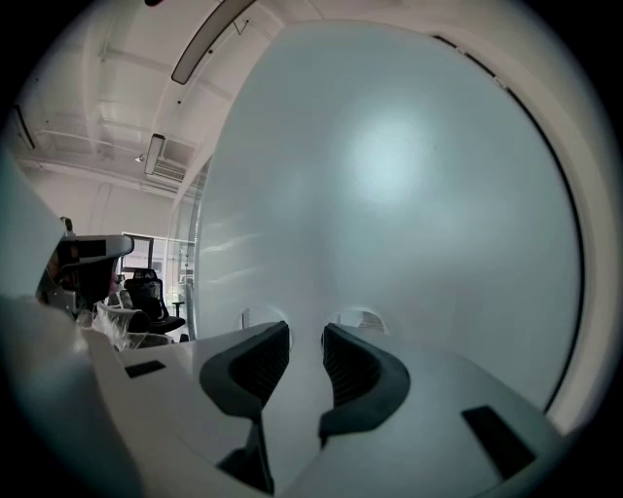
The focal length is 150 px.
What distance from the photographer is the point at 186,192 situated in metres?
1.933

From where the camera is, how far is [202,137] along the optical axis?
6.805 ft

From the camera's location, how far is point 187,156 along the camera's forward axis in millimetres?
2413
